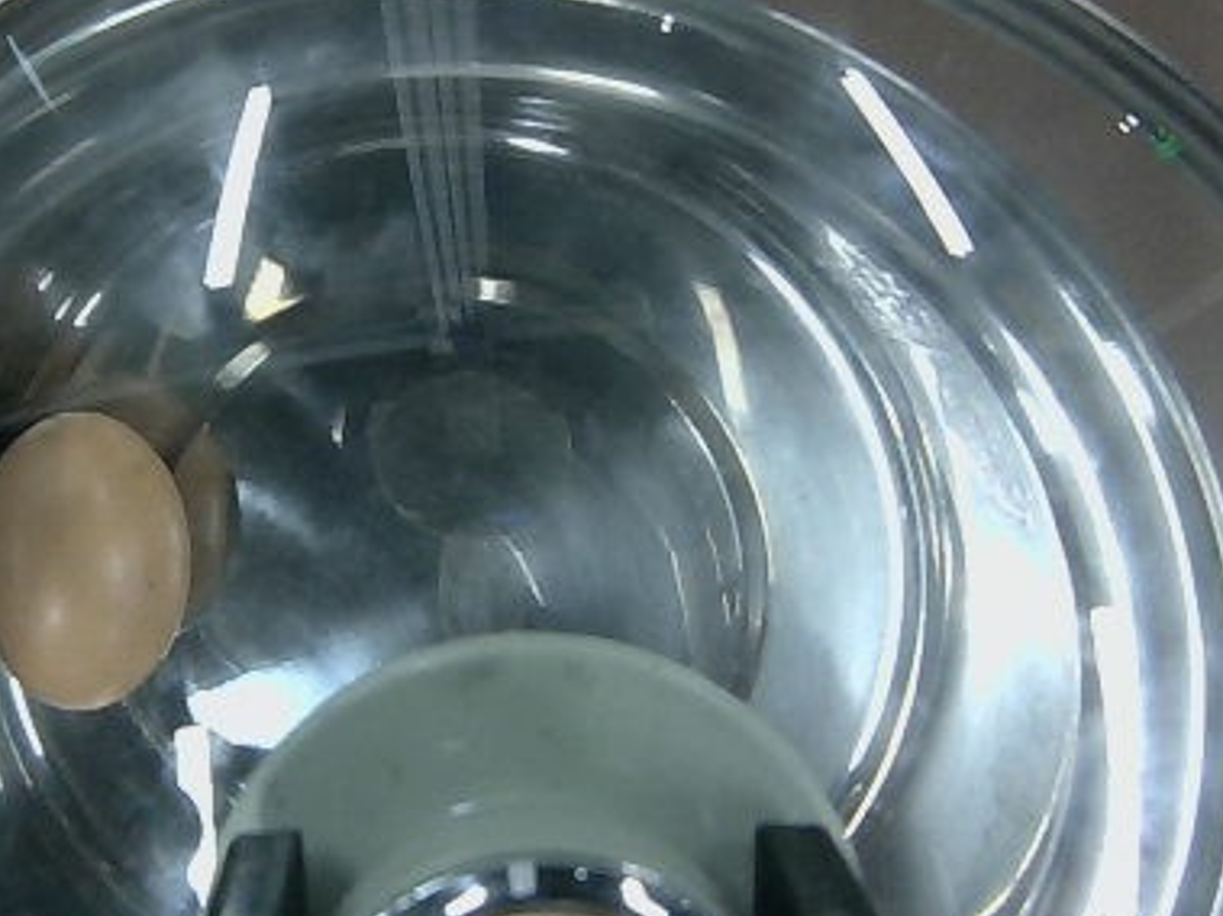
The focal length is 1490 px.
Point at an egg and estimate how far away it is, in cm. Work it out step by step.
Position in the image: (79, 540)
Endpoints: (79, 414), (79, 707)
Apparent span = 707 - 414 = 293 px
True span: about 5.6 cm
Distance = focal length * true span / apparent span = 1490 * 5.6 / 293 = 28.5 cm
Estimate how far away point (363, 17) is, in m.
0.21
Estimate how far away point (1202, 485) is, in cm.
21.9
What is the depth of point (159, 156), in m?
0.23
